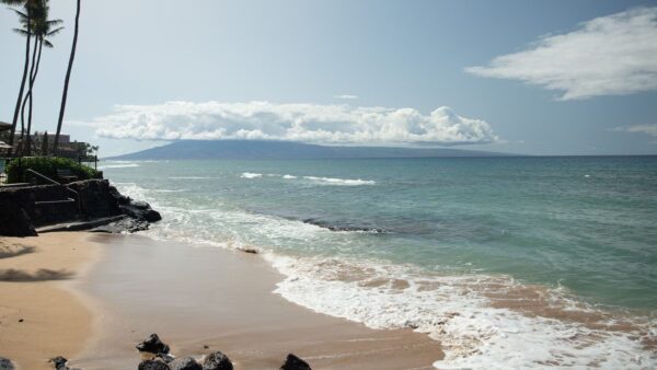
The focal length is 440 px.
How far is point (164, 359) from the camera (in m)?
7.000
